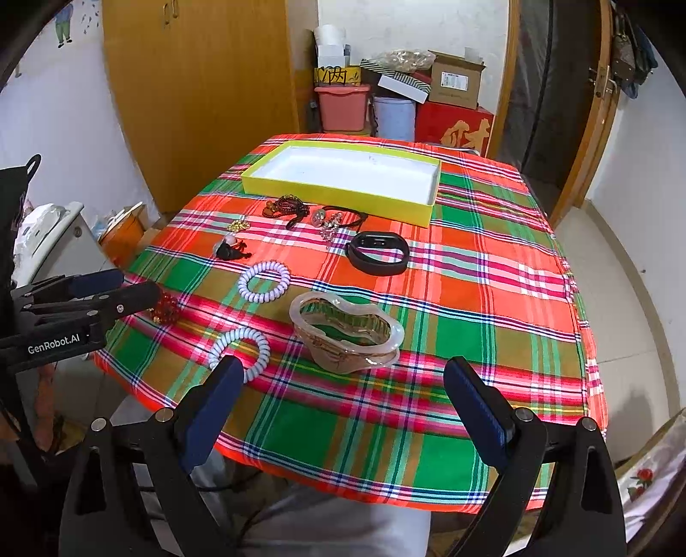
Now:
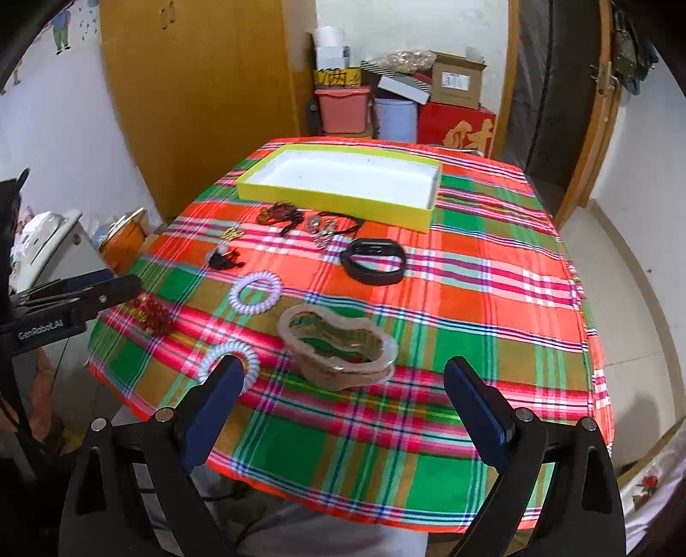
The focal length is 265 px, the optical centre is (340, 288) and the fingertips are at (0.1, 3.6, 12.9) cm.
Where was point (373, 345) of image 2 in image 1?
[380, 330]
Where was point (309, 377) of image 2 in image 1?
[319, 361]
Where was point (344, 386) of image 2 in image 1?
[352, 369]
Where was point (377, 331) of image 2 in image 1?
[384, 316]
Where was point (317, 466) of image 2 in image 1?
[329, 447]
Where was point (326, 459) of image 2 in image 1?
[336, 440]
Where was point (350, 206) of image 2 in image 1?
[354, 201]
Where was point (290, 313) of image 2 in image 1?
[301, 300]
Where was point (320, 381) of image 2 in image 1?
[329, 365]
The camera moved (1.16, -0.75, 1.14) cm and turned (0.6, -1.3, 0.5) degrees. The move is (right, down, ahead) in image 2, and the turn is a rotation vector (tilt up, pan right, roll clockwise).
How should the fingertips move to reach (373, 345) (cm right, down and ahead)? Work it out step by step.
In image 1: (380, 330)
Lens distortion: small
Corrected for the turn = (380, 330) rotated by (-0.6, 1.3, -0.5) degrees = (387, 333)
Disparity in x = 387 - 373 = 14 px
Pixels from centre = 387 - 340 = 47 px
Depth = (focal length × move right - pixels from centre × move ahead) / disparity = (265 × 1.16 - 47 × 1.14) / 14 = (307.4 - 53.58) / 14 = 253.82 / 14 = 18.1 cm
Right of the camera = (x - centre x) × depth / focal length = (373 - 340) × 18.1 / 265 = 2.3 cm
Down from the camera = (y - centre y) × depth / focal length = (345 - 288) × 18.1 / 265 = 3.9 cm
From the fingertips = (right, down, depth) - fingertips = (2.3, 3.9, 18.1) - (0.1, 3.6, 12.9) = (2.2, 0.3, 5.2) cm
Is that point where the fingertips would close? no
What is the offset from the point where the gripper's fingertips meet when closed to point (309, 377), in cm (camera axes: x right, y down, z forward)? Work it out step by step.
In image 1: (319, 361)
Lens distortion: small
Corrected for the turn = (319, 361) rotated by (-0.6, 1.3, -0.5) degrees = (326, 364)
Disparity in x = 326 - 309 = 17 px
Pixels from centre = 326 - 340 = -14 px
Depth = (focal length × move right - pixels from centre × move ahead) / disparity = (265 × 1.16 - (-14) × 1.14) / 17 = (307.4 - (-15.96)) / 17 = 323.36 / 17 = 19.0 cm
Right of the camera ≈ -2.4 cm
Down from the camera ≈ 6.7 cm
From the fingertips = (right, down, depth) - fingertips = (-2.4, 6.7, 19.0) - (0.1, 3.6, 12.9) = (-2.5, 3.1, 6.1) cm
Is that point where the fingertips would close? no
